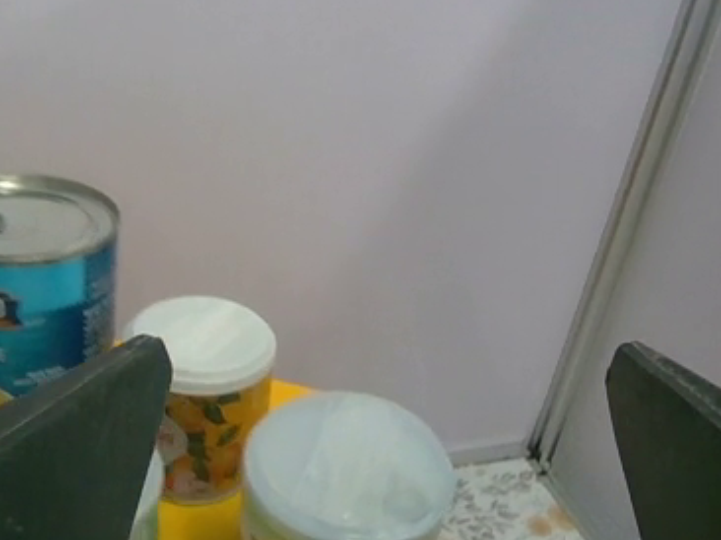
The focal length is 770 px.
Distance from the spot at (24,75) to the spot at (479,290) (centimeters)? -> 50
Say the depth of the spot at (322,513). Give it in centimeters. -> 25
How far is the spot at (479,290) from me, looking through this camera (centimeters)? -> 85
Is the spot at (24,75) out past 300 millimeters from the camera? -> yes
